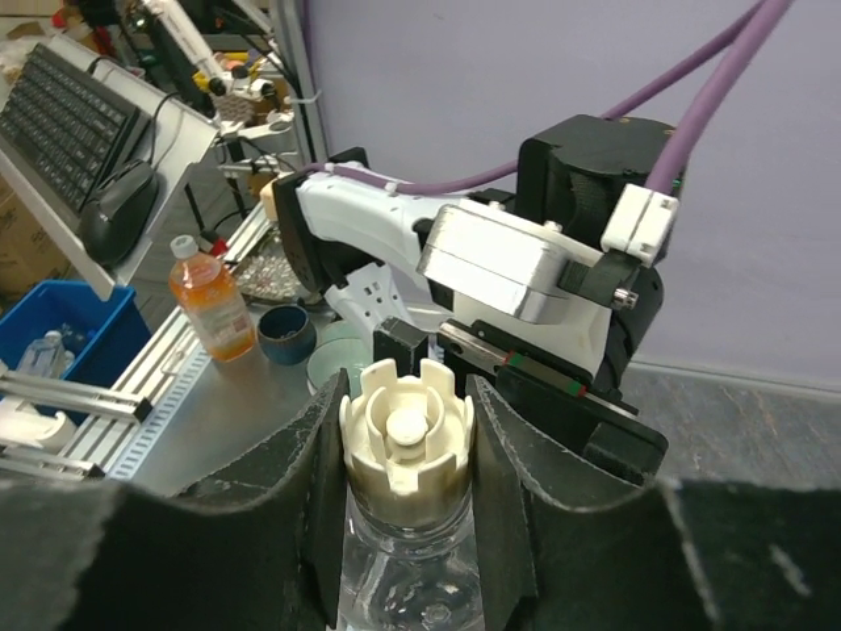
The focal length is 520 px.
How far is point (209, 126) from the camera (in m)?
0.473
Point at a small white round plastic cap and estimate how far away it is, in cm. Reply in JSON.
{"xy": [181, 246], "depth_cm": 68.3}
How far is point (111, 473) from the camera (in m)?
0.675
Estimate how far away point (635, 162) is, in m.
0.197
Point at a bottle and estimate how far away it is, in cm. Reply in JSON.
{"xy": [203, 285], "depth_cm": 69.9}
